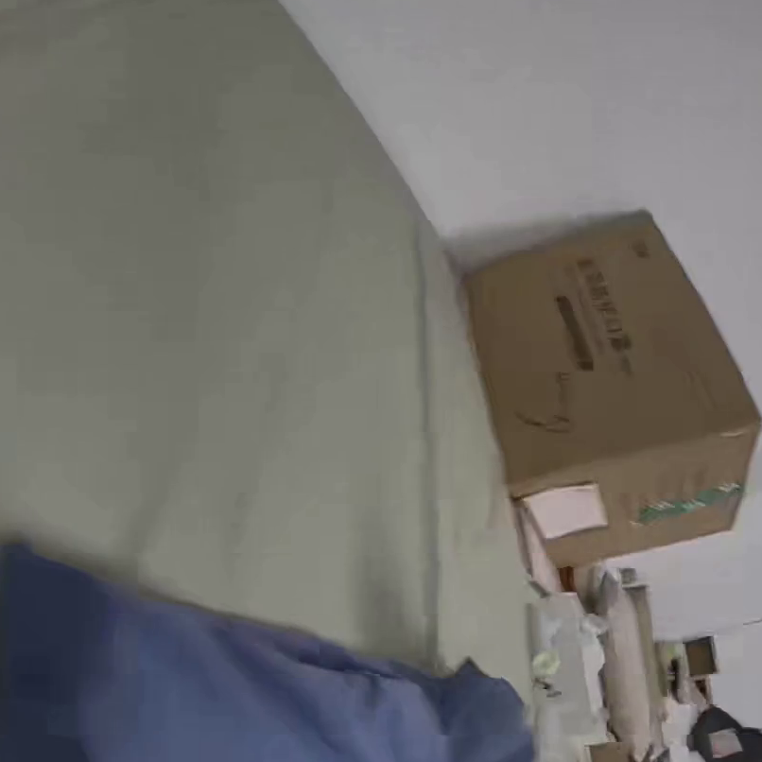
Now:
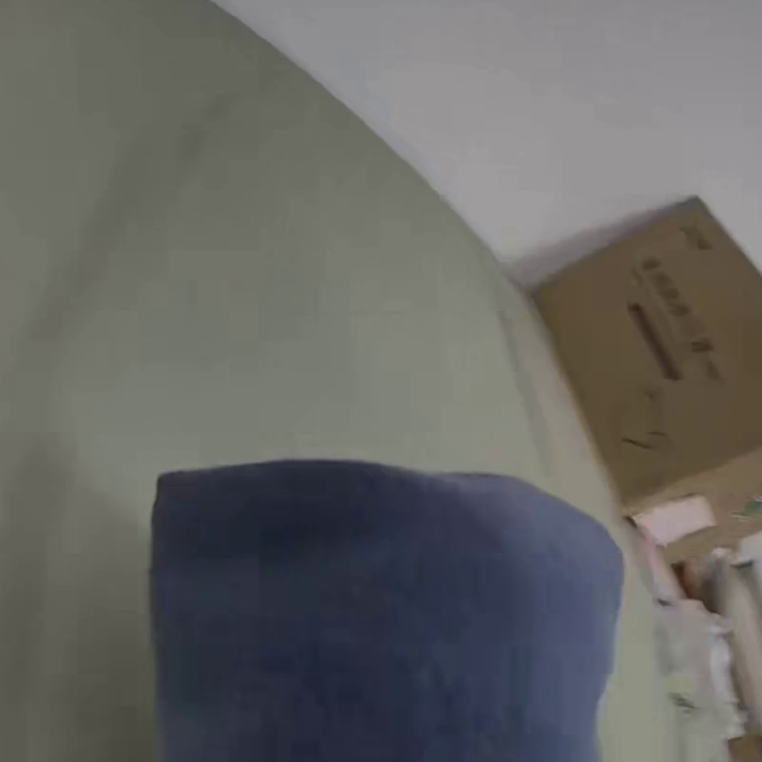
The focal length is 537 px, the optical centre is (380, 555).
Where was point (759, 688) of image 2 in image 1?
[632, 698]
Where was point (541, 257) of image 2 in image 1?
[481, 239]
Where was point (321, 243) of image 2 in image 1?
[234, 102]
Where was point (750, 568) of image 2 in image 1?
[640, 593]
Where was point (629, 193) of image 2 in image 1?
[579, 191]
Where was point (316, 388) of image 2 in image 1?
[170, 176]
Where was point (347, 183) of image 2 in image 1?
[287, 85]
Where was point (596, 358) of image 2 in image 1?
[513, 340]
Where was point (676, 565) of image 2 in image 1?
[561, 568]
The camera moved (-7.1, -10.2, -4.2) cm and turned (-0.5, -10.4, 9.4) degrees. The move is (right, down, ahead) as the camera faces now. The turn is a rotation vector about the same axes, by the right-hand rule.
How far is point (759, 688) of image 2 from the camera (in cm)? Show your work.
Match in image 1: (632, 698)
Lens distortion: too large to triangulate
Depth by eye: about 123.8 cm
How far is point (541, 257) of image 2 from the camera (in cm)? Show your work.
Match in image 1: (481, 239)
Lens distortion: too large to triangulate
Depth by eye: about 107.7 cm
